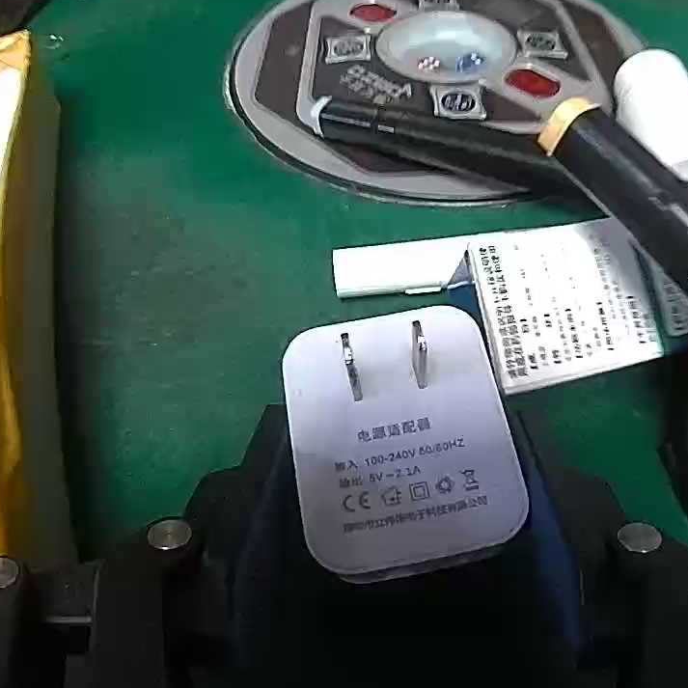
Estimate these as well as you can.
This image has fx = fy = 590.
yellow box in frame: yes
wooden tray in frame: no
black marker position in the image: (661, 206)
green felt table (x, y): (178, 220)
